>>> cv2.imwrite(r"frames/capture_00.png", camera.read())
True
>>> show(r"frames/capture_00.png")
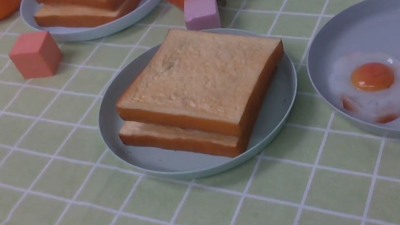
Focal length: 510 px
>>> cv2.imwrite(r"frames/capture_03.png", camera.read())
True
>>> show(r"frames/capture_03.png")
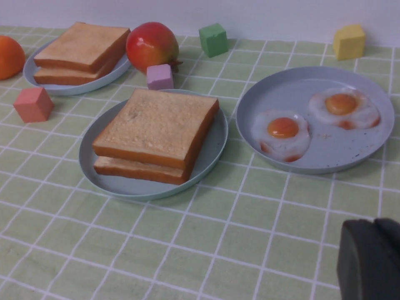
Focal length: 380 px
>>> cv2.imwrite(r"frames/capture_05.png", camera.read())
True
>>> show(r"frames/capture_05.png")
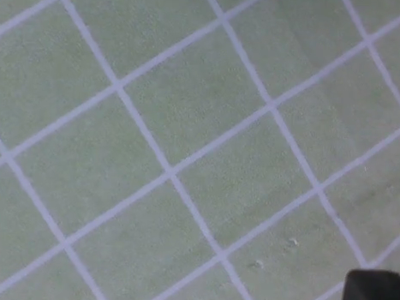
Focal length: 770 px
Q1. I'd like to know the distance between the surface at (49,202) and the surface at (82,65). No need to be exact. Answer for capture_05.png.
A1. 0.05 m

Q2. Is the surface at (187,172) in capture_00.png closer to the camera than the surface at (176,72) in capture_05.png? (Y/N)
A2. N

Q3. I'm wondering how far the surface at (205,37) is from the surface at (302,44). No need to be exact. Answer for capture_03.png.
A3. 0.15 m

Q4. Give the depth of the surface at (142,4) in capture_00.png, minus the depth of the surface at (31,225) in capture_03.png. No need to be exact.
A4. 0.20 m

